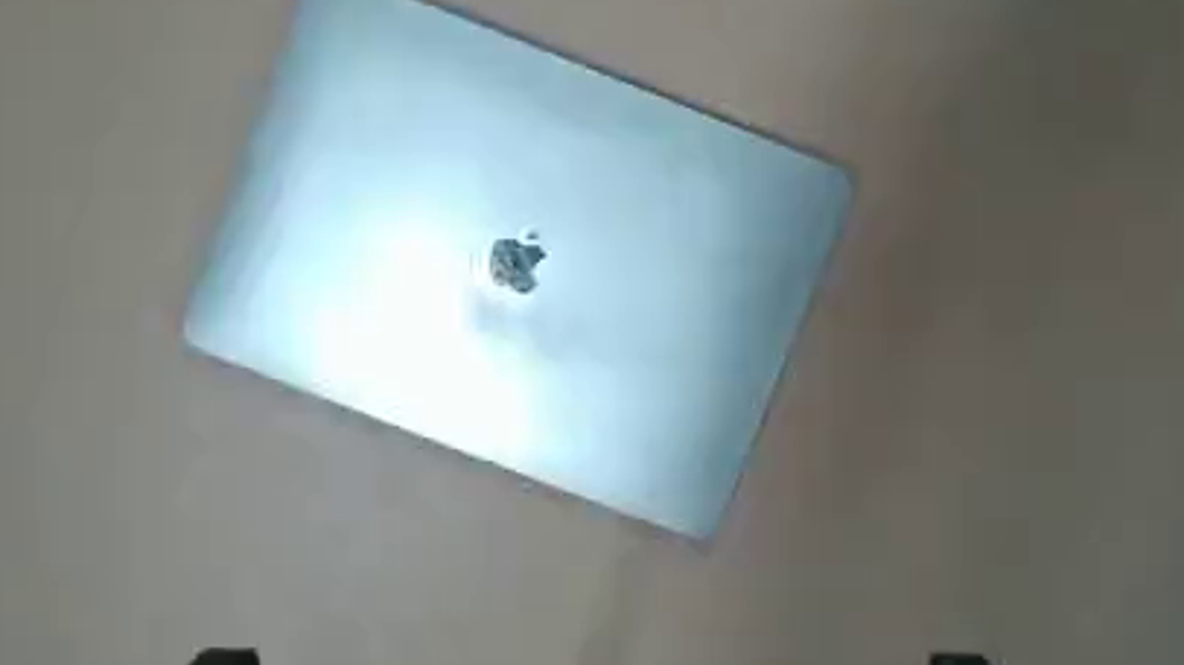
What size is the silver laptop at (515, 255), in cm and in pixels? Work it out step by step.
Actual size ≈ 30.6 cm
Endpoints: (250, 149), (783, 363)
Apparent size = sqrt((783 - 250)^2 + (363 - 149)^2) = 574 px
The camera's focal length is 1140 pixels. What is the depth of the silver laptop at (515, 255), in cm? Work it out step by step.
Depth = focal length * actual size / apparent size = 1140 * 30.6 / 574 = 60.8 cm
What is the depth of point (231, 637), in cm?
61.8
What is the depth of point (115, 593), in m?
0.615
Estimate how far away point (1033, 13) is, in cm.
60.1
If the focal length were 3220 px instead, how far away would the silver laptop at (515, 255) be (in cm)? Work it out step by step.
Depth = focal length * actual size / apparent size = 3220 * 30.6 / 574 = 171.7 cm
